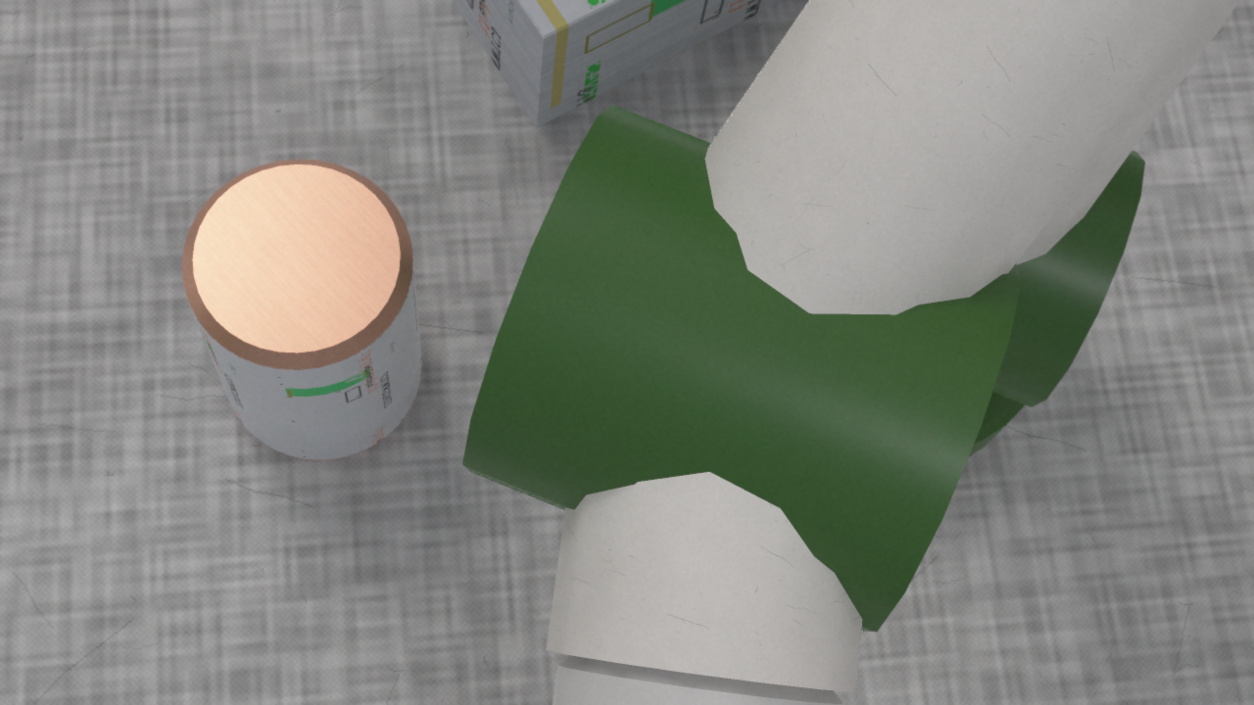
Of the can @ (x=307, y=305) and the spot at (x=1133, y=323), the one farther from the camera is the spot at (x=1133, y=323).
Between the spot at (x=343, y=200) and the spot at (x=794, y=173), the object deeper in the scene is the spot at (x=343, y=200).
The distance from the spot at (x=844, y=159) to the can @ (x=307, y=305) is 25 centimeters.
